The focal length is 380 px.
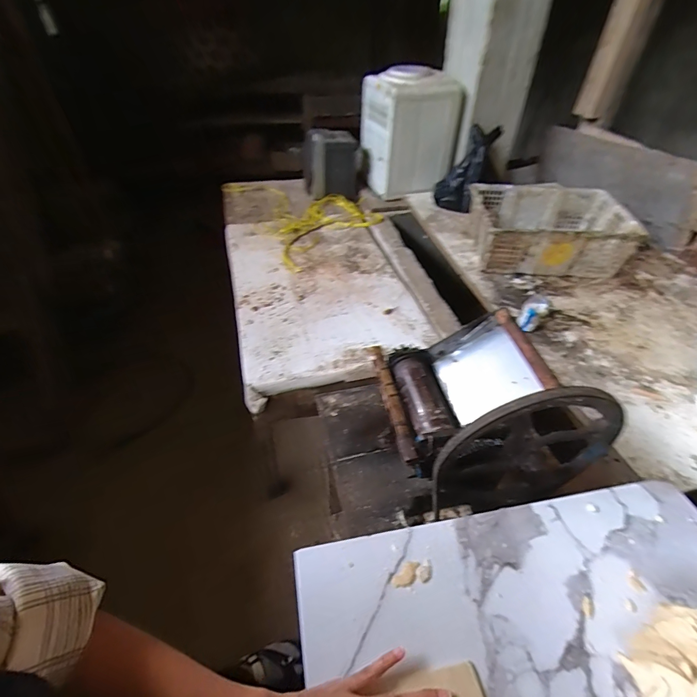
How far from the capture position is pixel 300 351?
1.021 metres

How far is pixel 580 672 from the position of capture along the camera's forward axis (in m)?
0.355

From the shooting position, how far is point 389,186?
1625 mm

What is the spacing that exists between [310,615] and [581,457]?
17.42 inches

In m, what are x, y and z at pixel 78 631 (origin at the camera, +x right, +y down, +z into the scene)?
(-0.205, 0.215, 0.289)

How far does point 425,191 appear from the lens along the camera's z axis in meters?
1.621

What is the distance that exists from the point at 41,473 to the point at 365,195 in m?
1.709

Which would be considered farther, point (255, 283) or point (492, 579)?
point (255, 283)

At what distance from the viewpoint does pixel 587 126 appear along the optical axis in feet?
5.337

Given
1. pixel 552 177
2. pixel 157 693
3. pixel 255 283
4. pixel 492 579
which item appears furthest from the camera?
pixel 552 177

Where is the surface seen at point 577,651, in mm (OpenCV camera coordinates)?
(221, 292, 366)

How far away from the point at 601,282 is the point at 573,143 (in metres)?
0.856

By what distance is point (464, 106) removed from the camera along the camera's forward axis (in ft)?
4.946

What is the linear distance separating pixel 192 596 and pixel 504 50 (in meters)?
2.226

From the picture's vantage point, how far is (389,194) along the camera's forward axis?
1.637 meters

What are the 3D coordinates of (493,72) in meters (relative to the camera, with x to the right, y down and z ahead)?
(0.549, -1.048, 1.441)

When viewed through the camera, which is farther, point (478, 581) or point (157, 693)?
point (478, 581)

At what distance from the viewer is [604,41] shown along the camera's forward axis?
58.91 inches

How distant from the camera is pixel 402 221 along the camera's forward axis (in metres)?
1.629

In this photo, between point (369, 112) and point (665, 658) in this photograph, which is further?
point (369, 112)

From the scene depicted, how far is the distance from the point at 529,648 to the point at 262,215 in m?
1.578

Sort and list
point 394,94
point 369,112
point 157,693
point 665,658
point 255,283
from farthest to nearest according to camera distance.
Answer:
1. point 369,112
2. point 394,94
3. point 255,283
4. point 665,658
5. point 157,693

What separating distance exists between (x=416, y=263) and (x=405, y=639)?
116.1 cm
